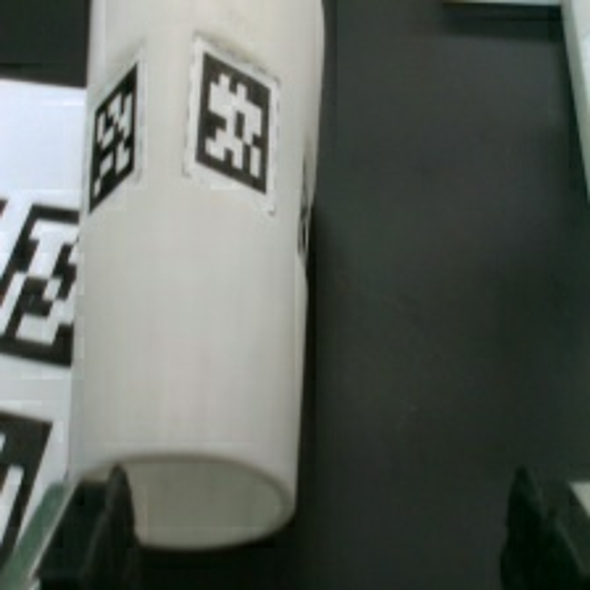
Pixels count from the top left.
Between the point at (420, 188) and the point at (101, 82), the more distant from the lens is the point at (420, 188).
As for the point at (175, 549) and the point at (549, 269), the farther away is the point at (549, 269).
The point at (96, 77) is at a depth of thirteen centimetres.
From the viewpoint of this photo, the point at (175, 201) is eleven centimetres away.
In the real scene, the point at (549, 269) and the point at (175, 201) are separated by fifteen centimetres, point to point.
